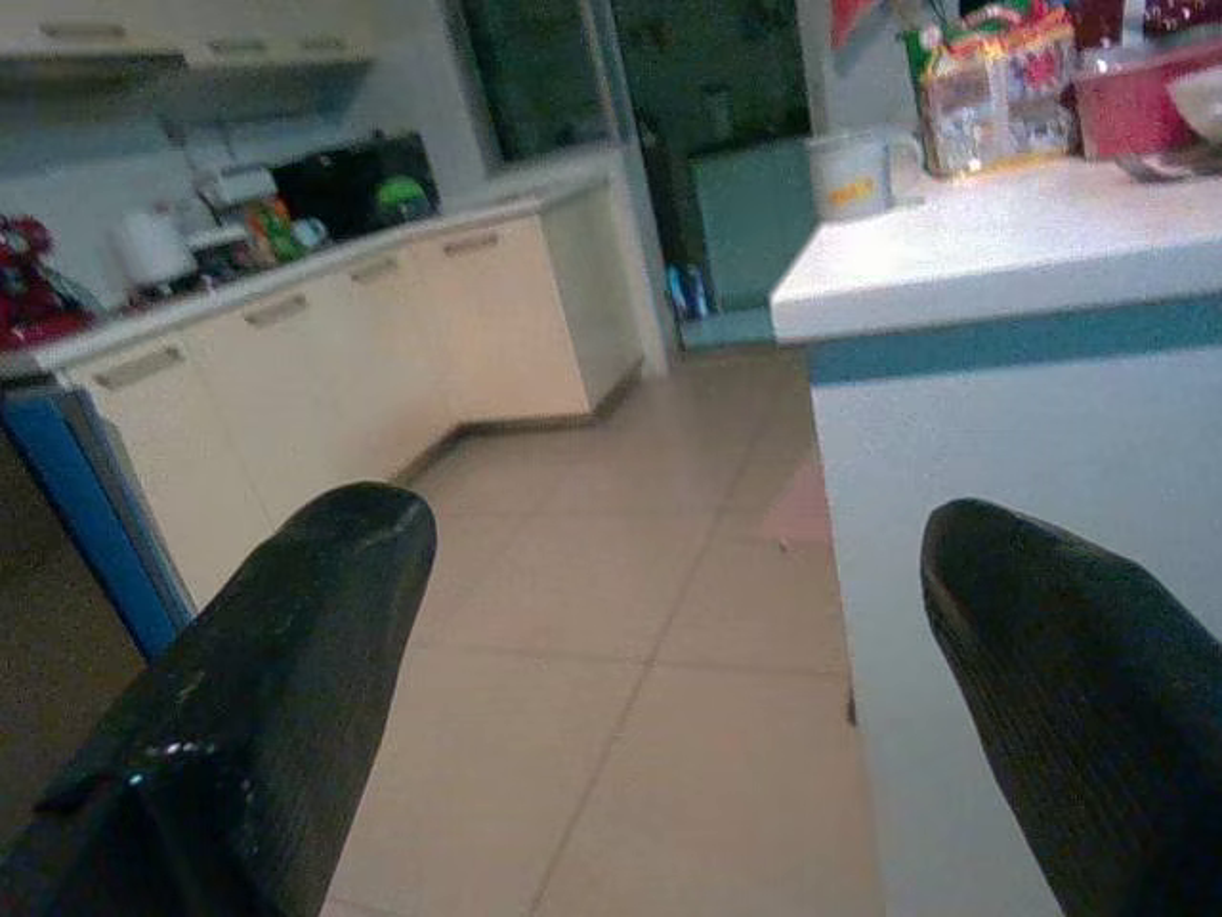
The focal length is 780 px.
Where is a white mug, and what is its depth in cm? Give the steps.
Position in the image: (850, 163)
Edge pixels: (863, 130), (873, 214)
Apparent size = √((873 - 863)² + (214 - 130)²) = 85 px
Real size ≈ 7.8 cm
Distance = focal length × real size / apparent size = 780 × 7.8 / 85 = 71.6 cm
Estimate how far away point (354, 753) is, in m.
0.078
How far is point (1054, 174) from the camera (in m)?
0.745
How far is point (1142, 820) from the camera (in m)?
0.061
